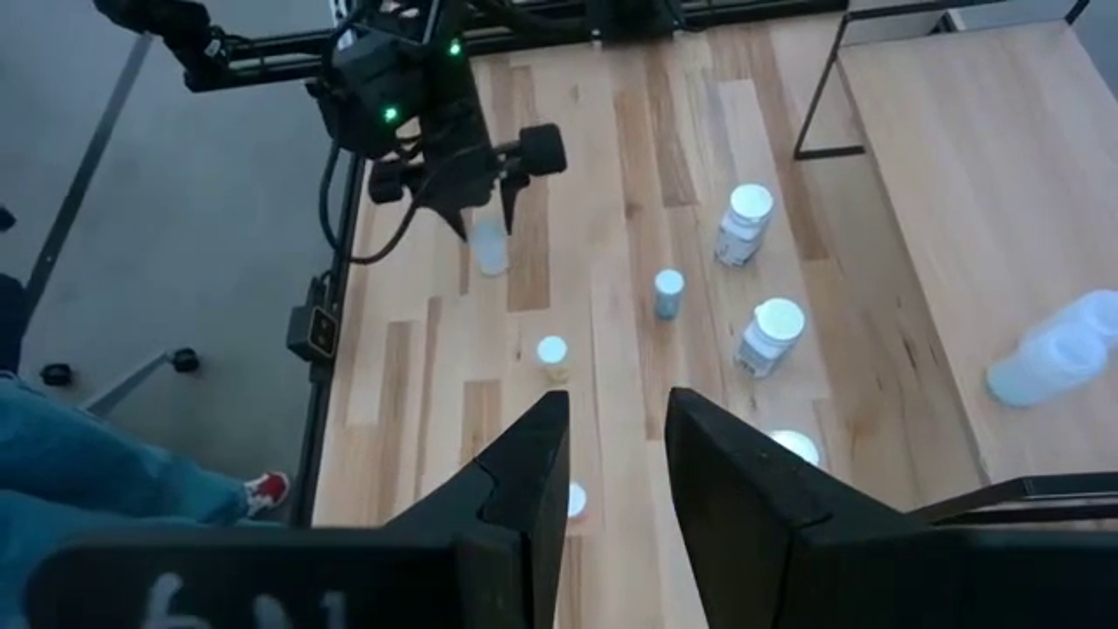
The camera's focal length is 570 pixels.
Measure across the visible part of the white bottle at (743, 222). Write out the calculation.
Actual size ≈ 8.7 cm
Endpoints: (728, 265), (758, 186)
Apparent size = √((758 − 728)² + (265 − 186)²) = 85 px
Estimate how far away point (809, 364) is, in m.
0.545
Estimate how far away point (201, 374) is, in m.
1.637
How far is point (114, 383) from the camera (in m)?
1.510
